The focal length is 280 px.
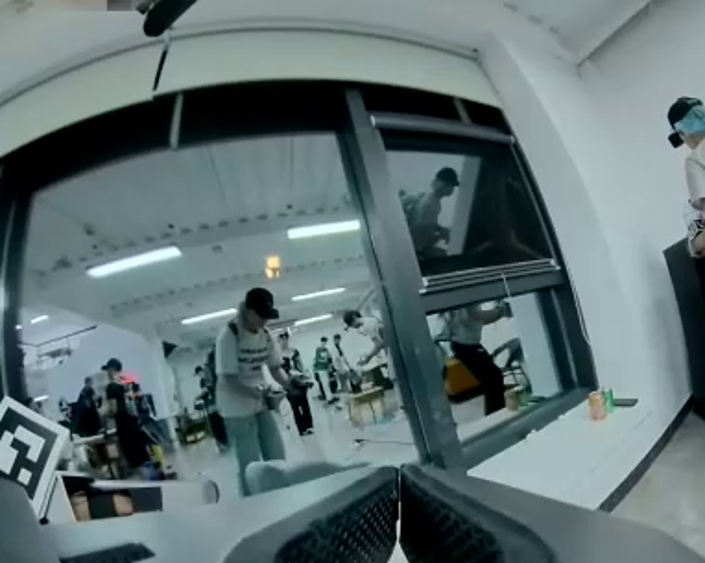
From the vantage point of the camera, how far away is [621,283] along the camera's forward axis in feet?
3.020

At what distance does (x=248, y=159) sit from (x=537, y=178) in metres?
2.470

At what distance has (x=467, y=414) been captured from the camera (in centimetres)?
297.4

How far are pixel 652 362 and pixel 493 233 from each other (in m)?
1.036

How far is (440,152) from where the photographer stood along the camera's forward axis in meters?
1.302

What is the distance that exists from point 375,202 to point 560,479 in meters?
1.202

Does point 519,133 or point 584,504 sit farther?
point 519,133

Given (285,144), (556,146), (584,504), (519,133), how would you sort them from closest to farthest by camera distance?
(584,504) < (556,146) < (519,133) < (285,144)

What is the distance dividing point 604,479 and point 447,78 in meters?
2.083

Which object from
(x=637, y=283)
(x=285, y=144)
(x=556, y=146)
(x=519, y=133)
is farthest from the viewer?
(x=285, y=144)

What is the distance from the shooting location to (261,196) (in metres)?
3.264

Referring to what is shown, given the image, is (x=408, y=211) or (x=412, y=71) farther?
(x=412, y=71)

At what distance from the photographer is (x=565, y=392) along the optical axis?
115.0 cm

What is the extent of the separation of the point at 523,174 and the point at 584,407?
128.1cm

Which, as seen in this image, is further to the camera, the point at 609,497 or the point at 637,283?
the point at 637,283

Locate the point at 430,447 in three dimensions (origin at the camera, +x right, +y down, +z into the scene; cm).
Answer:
(27.4, 60.3, 87.0)

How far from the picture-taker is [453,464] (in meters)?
0.788

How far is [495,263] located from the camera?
1.160 meters

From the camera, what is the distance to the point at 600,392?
818 millimetres

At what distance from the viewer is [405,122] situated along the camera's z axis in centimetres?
123.7

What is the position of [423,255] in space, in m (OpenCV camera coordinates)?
(0.279, -0.107, 1.091)

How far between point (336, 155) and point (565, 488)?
3173mm

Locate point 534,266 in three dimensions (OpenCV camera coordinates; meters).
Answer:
(0.864, -0.097, 1.175)
